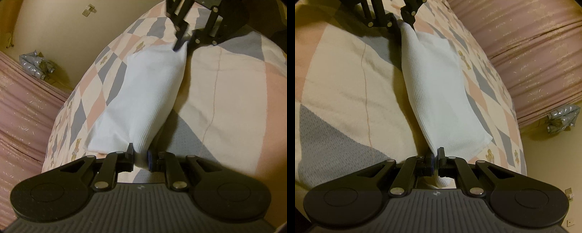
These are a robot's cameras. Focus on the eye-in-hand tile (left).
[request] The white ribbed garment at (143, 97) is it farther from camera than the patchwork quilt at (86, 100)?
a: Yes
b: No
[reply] b
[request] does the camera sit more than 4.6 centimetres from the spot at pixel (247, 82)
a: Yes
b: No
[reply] a
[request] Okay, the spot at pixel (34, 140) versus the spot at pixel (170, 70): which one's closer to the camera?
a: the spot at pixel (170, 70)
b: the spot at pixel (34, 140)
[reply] a
